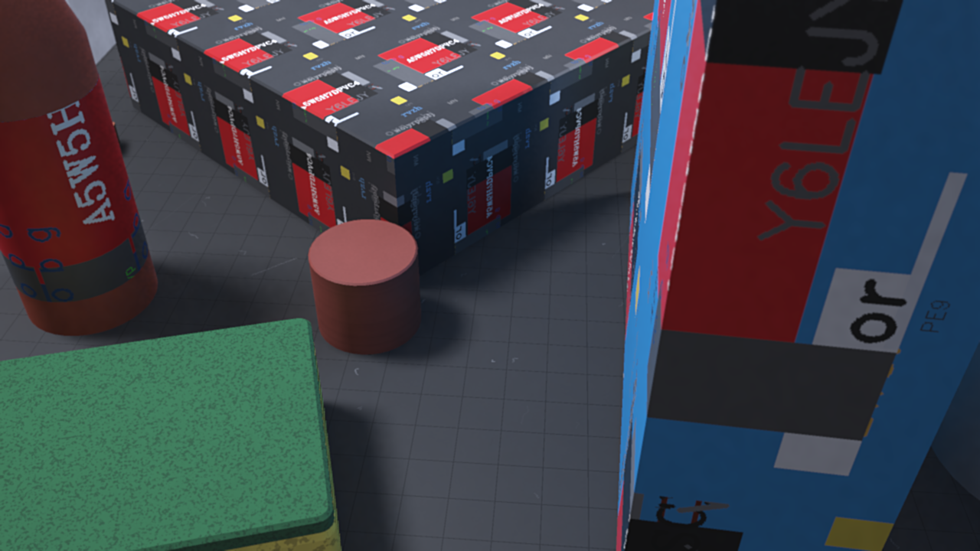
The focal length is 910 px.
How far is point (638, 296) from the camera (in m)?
0.249
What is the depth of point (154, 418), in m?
0.232
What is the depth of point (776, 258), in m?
0.154
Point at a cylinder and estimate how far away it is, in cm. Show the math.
Pixel: (366, 285)
Endpoints: (361, 219), (368, 353)
Span in pixels = sqrt((368 - 361)**2 + (353 - 219)**2) = 134 px
Real span ~ 4.5 cm
Distance from the camera = focal length * real span / span in pixels = 910 * 4.5 / 134 = 30.6 cm
